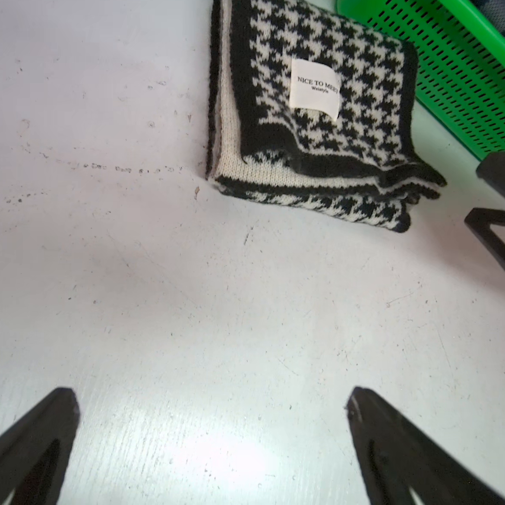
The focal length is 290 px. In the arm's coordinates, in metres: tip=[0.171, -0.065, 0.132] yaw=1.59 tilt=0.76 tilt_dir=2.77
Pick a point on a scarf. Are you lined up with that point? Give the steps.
Scarf: pixel (311, 121)
Where the gripper would land if lowered straight down: (151, 354)
Gap right in the picture: about 0.113 m
Gap up in the picture: about 0.169 m
Picture right, in the arm's axes = (cos(yaw), sin(yaw)) = (cos(1.59), sin(1.59)) = (-0.019, 1.000)
Picture up, in the arm's axes = (-sin(yaw), cos(yaw)) = (-1.000, -0.019)
Move = gap right * picture right + gap up * picture up = 0.113 * (-0.019, 1.000) + 0.169 * (-1.000, -0.019) = (-0.171, 0.110) m
Target = tip + move = (0.171, -0.065) + (-0.171, 0.110) = (0.000, 0.045) m
Length of the move = sqrt((-0.171)^2 + 0.110^2) = 0.203 m
Lined up (within 0.02 m)? 0.203 >= 0.02, so no
